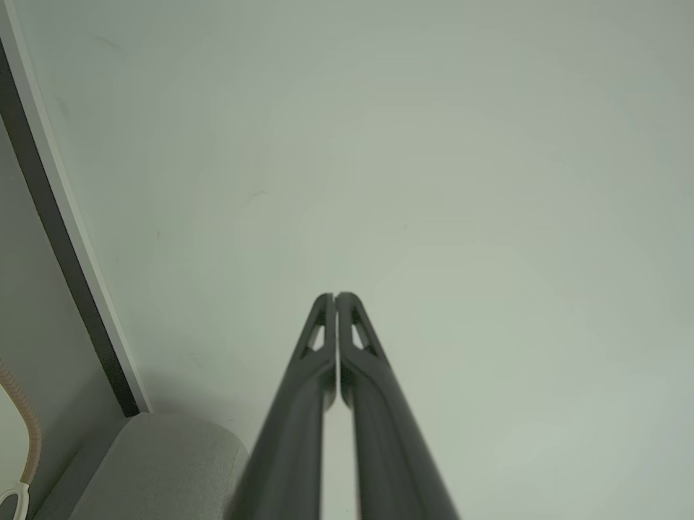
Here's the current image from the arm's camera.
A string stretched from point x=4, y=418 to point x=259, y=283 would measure 0.393 m.
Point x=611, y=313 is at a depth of 0.678 m.
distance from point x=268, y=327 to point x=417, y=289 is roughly 0.299 m
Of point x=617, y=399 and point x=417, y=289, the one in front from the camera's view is point x=417, y=289.
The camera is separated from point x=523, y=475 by 0.907 m.
